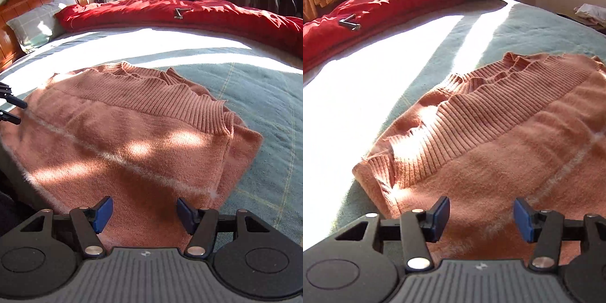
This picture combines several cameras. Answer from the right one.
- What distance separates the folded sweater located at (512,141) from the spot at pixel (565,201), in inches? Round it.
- About 4 inches.
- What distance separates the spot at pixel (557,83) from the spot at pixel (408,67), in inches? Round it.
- About 12 inches.
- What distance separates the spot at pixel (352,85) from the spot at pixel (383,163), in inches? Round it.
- About 11 inches.
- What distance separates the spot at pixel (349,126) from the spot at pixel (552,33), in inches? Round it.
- About 23 inches.
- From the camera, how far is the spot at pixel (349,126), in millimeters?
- About 319 millimeters.
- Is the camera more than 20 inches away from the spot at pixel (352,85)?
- Nope.
